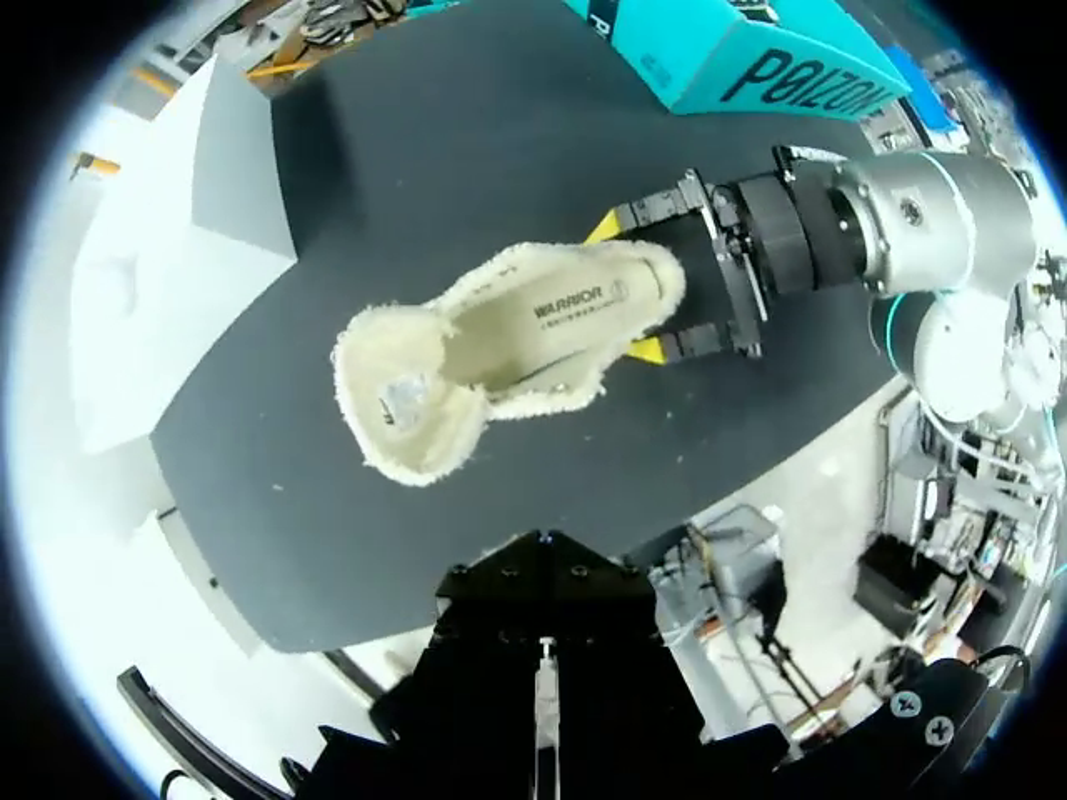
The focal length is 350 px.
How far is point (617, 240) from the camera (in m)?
0.233
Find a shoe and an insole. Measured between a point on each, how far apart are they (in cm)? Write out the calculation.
Shoe: at (524, 337), depth ≈ 25.5 cm
Insole: at (579, 309), depth ≈ 25.4 cm
Gap across the image ≈ 4.6 cm
Depth gap = 25.5 - 25.4 = 0.1 cm
Straight-line distance = √(gap across the image² + depth gap²) = √(4.6² + 0.1²) = 4.6 cm
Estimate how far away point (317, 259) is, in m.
0.247
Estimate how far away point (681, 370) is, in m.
0.286
